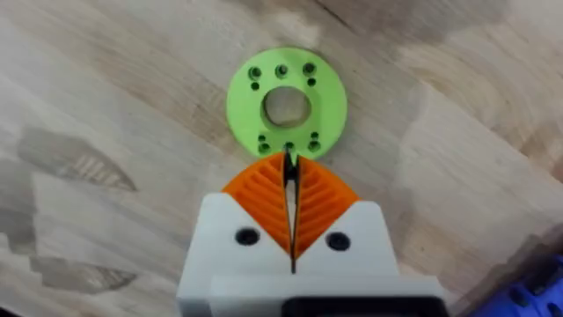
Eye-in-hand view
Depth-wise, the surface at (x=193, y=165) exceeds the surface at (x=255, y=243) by 0.15 m.
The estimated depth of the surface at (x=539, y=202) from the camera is 0.29 m.
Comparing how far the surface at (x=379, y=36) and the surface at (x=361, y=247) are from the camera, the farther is the surface at (x=379, y=36).
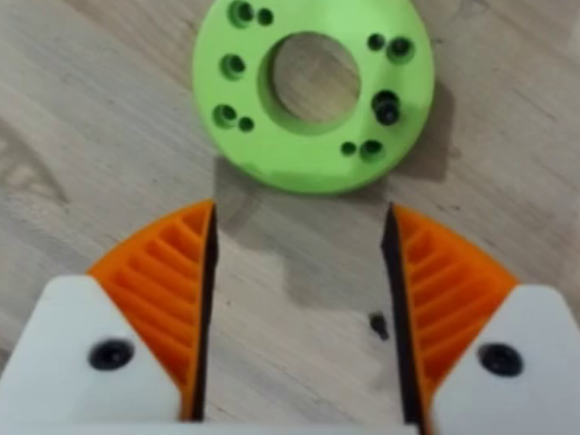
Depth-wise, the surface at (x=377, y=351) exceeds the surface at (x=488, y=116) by 0.05 m.
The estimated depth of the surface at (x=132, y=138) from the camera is 0.26 m.
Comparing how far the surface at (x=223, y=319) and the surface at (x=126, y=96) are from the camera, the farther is the surface at (x=223, y=319).
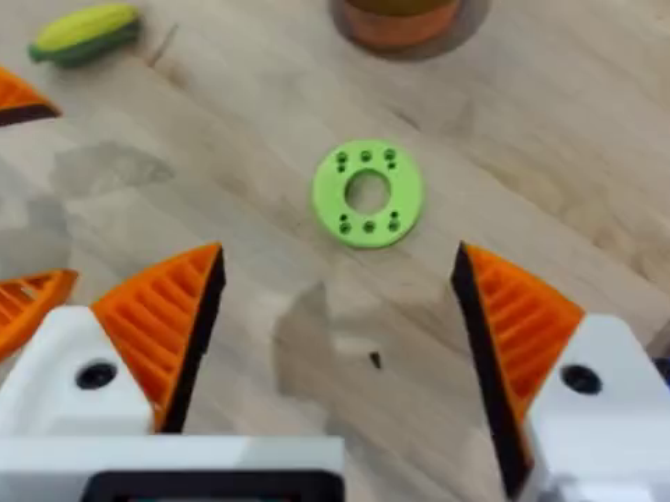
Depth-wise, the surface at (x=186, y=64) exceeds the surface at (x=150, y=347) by 0.21 m.
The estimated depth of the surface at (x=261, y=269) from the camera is 0.36 m.
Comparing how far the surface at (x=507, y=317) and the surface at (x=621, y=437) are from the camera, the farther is the surface at (x=507, y=317).
